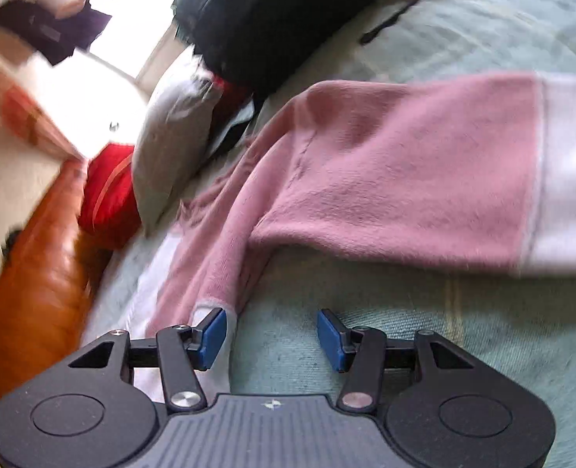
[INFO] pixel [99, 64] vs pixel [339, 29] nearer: pixel [339, 29]
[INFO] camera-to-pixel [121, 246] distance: 107.4 cm
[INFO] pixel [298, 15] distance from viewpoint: 34.5 cm
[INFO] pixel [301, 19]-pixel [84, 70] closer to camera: pixel [301, 19]
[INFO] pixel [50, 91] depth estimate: 148.1 cm
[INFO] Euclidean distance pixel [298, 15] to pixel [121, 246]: 108.7 cm
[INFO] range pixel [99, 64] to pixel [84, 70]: 21.2 cm
